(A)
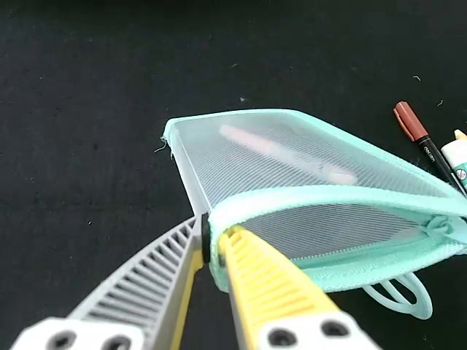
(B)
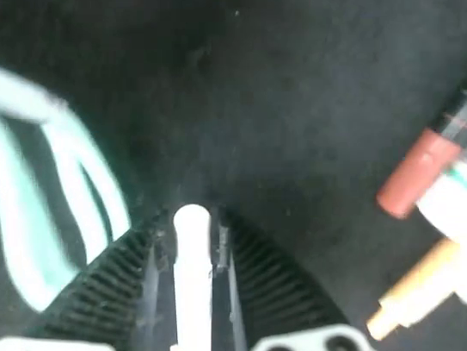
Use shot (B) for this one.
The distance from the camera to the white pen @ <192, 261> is twelve centimetres.
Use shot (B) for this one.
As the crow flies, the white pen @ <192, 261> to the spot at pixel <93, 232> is four centimetres.
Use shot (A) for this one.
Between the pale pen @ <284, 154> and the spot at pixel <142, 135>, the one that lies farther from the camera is the spot at pixel <142, 135>.
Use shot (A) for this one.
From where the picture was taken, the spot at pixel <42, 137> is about thirty centimetres away.
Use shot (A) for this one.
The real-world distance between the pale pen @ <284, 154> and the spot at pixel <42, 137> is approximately twenty-three centimetres.
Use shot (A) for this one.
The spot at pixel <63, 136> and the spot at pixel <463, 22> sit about forty-three centimetres from each other.
